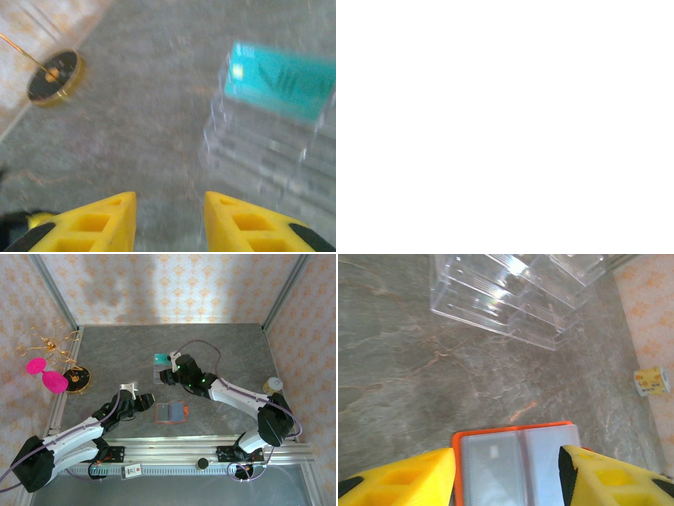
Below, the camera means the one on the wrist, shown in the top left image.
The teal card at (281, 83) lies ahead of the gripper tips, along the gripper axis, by 11.6 cm.
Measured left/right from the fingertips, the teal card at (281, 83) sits 10.1 cm to the right.
